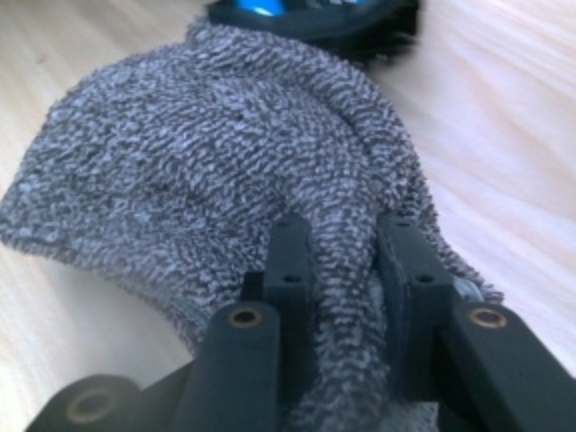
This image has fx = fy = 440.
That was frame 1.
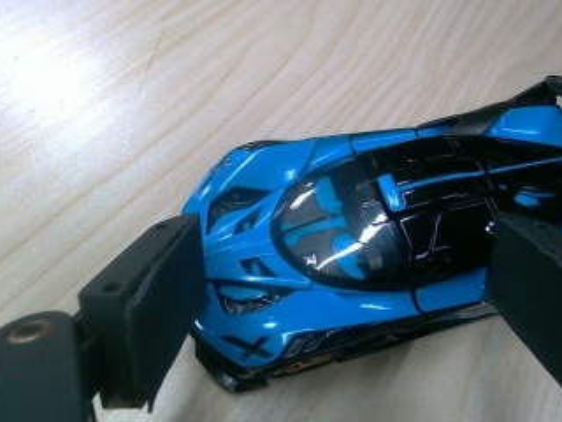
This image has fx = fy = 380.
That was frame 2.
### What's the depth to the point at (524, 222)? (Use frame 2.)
approximately 3.0 in

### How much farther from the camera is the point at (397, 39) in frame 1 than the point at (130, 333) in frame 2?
3.0 in

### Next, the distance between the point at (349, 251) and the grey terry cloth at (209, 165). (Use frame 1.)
approximately 1.4 in

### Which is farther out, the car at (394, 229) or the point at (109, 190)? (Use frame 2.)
the point at (109, 190)

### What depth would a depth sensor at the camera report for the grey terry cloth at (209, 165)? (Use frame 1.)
approximately 3.8 in

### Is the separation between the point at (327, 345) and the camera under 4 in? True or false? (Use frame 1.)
true

